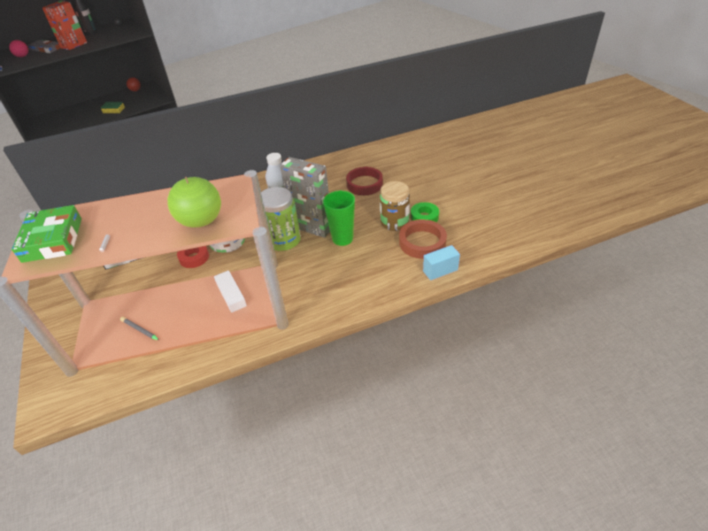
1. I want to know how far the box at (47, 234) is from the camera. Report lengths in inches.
~29.0 inches
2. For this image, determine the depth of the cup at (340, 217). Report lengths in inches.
~39.5 inches
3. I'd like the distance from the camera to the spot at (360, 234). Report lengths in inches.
~43.0 inches
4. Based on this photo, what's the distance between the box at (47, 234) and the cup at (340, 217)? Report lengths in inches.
~20.1 inches
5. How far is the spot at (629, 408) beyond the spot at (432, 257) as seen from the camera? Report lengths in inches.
~21.4 inches
